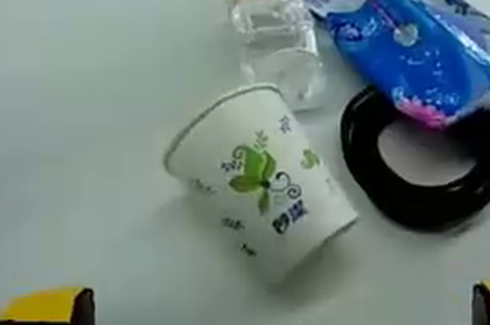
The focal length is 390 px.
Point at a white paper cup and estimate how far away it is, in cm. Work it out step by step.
Location: (245, 157)
Edge pixels: (205, 108), (317, 248)
Span in the image = √((317 - 205)² + (248 - 108)²) = 179 px
Actual span ≈ 8.0 cm
Depth = focal length × actual span / span in the image = 390 × 8.0 / 179 = 17.4 cm
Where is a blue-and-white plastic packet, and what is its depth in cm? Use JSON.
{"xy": [404, 44], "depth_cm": 25.7}
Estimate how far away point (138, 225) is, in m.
0.207
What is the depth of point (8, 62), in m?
0.281
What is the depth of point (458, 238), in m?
0.209
